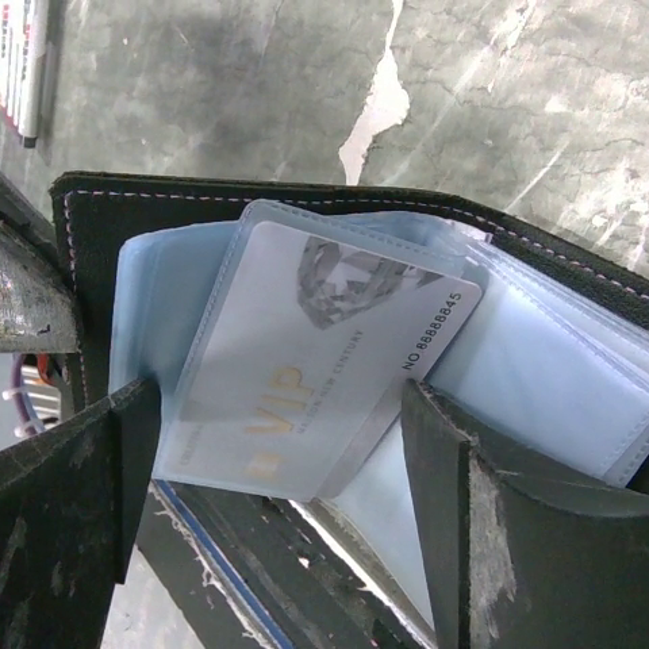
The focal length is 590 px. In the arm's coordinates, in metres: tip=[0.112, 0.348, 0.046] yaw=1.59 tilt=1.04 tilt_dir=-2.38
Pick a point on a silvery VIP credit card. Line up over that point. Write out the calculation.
Silvery VIP credit card: pixel (333, 321)
Where the gripper would land: (280, 395)
Error right in the image: about 0.019 m
Error up in the image: about 0.022 m
Image right, in the arm's axes = (cos(yaw), sin(yaw)) = (cos(1.59), sin(1.59)) = (-0.019, 1.000)
Image up, in the arm's axes = (-sin(yaw), cos(yaw)) = (-1.000, -0.019)
Move = error right * image right + error up * image up = 0.019 * (-0.019, 1.000) + 0.022 * (-1.000, -0.019) = (-0.022, 0.019) m
Target = tip + move = (0.112, 0.348) + (-0.022, 0.019) = (0.090, 0.367) m
Length of the move = sqrt((-0.022)^2 + 0.019^2) = 0.029 m
Lined up already (within 0.02 m)? 0.029 >= 0.02, so no
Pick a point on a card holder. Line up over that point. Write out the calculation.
Card holder: pixel (114, 208)
Where the gripper would land: (280, 395)
Error right in the image: about -0.004 m
Error up in the image: about 0.046 m
Image right, in the arm's axes = (cos(yaw), sin(yaw)) = (cos(1.59), sin(1.59)) = (-0.019, 1.000)
Image up, in the arm's axes = (-sin(yaw), cos(yaw)) = (-1.000, -0.019)
Move = error right * image right + error up * image up = -0.004 * (-0.019, 1.000) + 0.046 * (-1.000, -0.019) = (-0.046, -0.005) m
Target = tip + move = (0.112, 0.348) + (-0.046, -0.005) = (0.066, 0.343) m
Length of the move = sqrt((-0.046)^2 + (-0.005)^2) = 0.046 m
Lined up already (within 0.02 m)? 0.046 >= 0.02, so no
